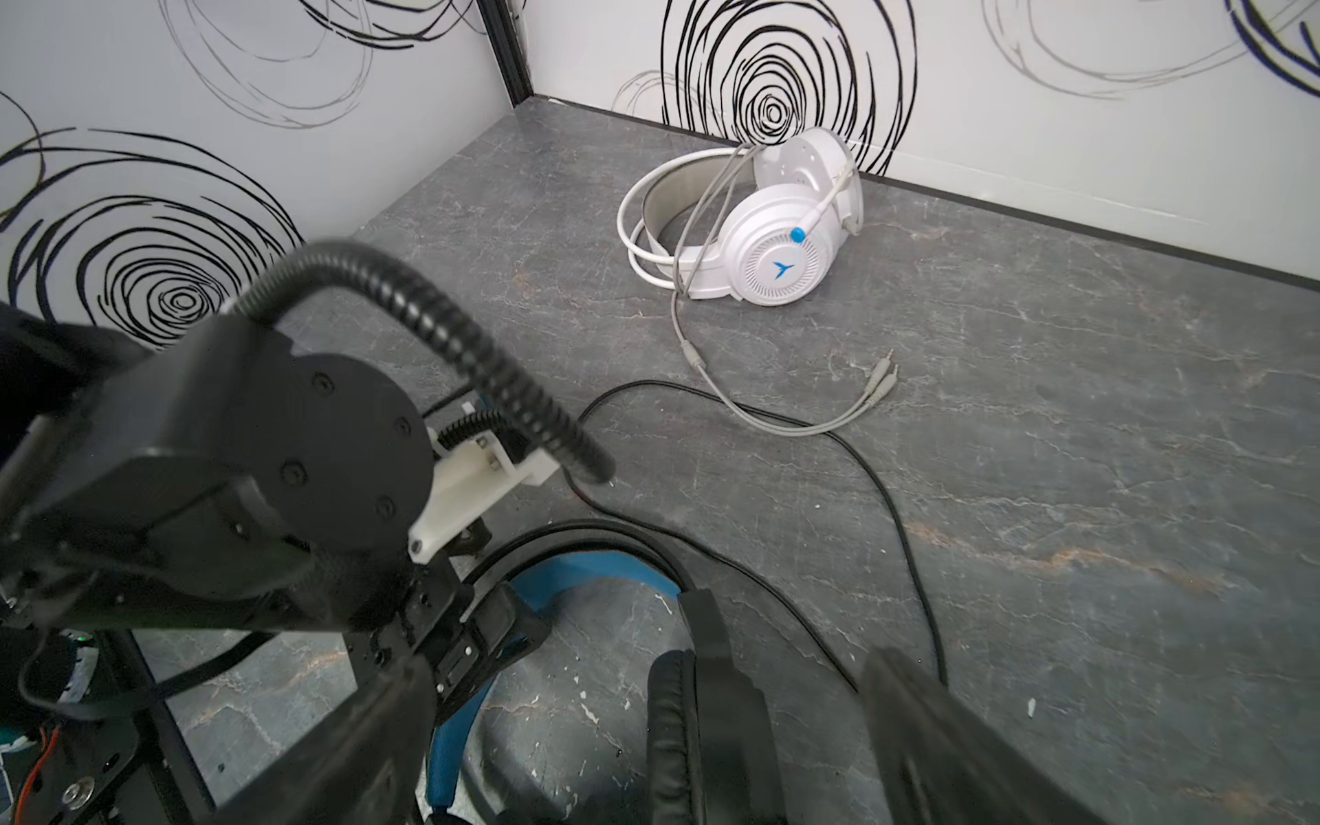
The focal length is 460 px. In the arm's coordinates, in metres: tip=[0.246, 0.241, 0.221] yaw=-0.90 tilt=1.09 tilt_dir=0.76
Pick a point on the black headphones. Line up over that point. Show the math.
Black headphones: at (712, 763)
Where the gripper would land: (685, 717)
Gap right in the picture ≈ 0.010 m
Gap up in the picture ≈ -0.014 m
Picture right, in the arm's axes = (cos(yaw), sin(yaw)) = (cos(-0.90), sin(-0.90)) = (0.622, -0.783)
Picture up, in the arm's axes = (-sin(yaw), cos(yaw)) = (0.783, 0.622)
Move = gap right * picture right + gap up * picture up = 0.010 * (0.622, -0.783) + (-0.014) * (0.783, 0.622) = (-0.005, -0.017) m
New position = tip + move = (0.246, 0.241) + (-0.005, -0.017) = (0.241, 0.224) m
Distance to move = sqrt((-0.005)^2 + (-0.017)^2) = 0.018 m
Lined up to begin with (within 0.02 m)? 0.018 < 0.02, so yes
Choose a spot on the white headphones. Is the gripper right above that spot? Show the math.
White headphones: at (767, 259)
Where the gripper would land: (685, 717)
Gap right in the picture ≈ 0.079 m
Gap up in the picture ≈ 0.290 m
Picture right, in the arm's axes = (cos(yaw), sin(yaw)) = (cos(-0.90), sin(-0.90)) = (0.622, -0.783)
Picture up, in the arm's axes = (-sin(yaw), cos(yaw)) = (0.783, 0.622)
Move = gap right * picture right + gap up * picture up = 0.079 * (0.622, -0.783) + 0.290 * (0.783, 0.622) = (0.276, 0.119) m
New position = tip + move = (0.246, 0.241) + (0.276, 0.119) = (0.522, 0.360) m
Distance to move = sqrt(0.276^2 + 0.119^2) = 0.301 m
Lined up (within 0.02 m)? 0.301 >= 0.02, so no
